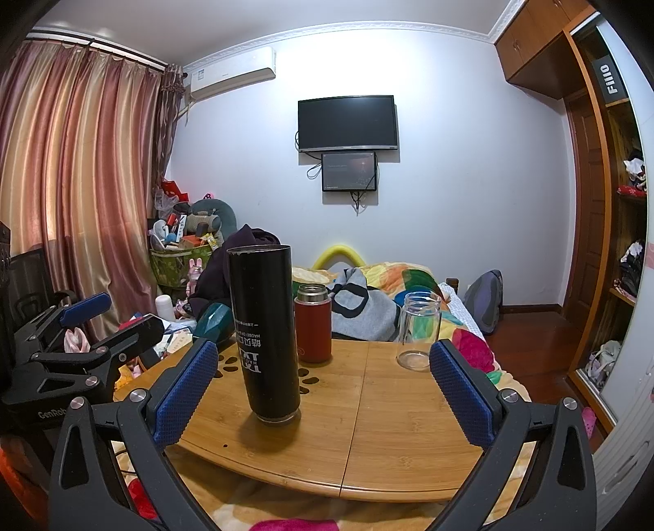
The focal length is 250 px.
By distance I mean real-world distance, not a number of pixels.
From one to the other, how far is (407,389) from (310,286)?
0.219 metres

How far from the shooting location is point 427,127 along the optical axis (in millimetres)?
1526

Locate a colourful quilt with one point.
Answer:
(388, 286)

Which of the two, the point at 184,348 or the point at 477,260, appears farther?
the point at 477,260

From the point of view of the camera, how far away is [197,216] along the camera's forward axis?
188.7cm

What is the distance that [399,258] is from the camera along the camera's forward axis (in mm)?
1840

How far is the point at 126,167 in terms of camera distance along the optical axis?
1.428m

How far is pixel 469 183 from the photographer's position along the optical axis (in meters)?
1.567

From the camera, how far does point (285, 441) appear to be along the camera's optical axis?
0.232 meters

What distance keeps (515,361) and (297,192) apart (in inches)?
77.38

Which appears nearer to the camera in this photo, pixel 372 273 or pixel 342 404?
pixel 342 404

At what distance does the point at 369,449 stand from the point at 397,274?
0.892m

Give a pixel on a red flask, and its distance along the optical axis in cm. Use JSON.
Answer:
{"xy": [313, 323], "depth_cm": 38.9}

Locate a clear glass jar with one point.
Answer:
(419, 331)

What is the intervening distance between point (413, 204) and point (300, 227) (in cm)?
88.0

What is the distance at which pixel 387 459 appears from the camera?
0.657 feet

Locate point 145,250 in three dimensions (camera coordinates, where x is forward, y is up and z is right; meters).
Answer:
(1.700, 0.175, -1.430)

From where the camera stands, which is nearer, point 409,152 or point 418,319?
point 418,319

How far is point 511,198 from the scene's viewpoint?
150.7cm

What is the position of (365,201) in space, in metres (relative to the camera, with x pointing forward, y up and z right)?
(1.786, 0.512, 0.322)
